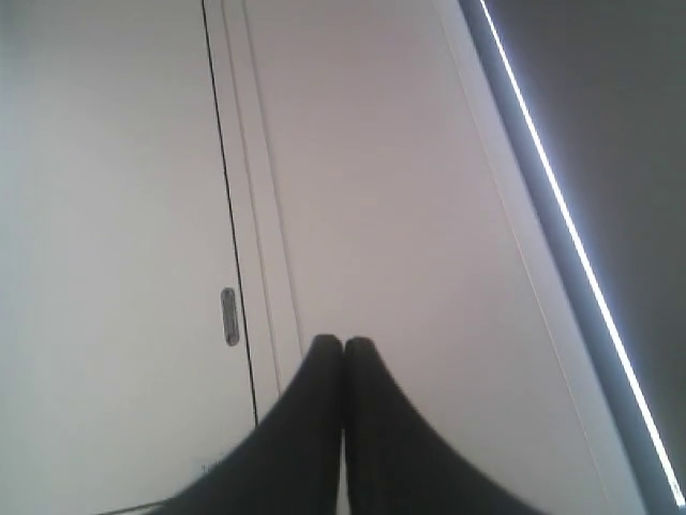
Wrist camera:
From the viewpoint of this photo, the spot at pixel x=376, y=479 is 0.068 m away.
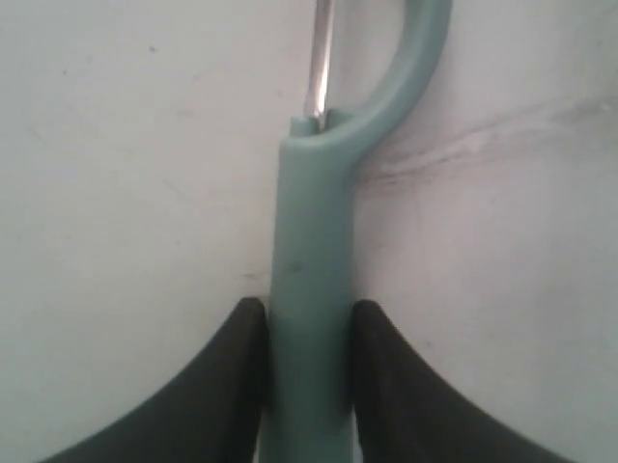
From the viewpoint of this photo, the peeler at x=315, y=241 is 0.103 m away.
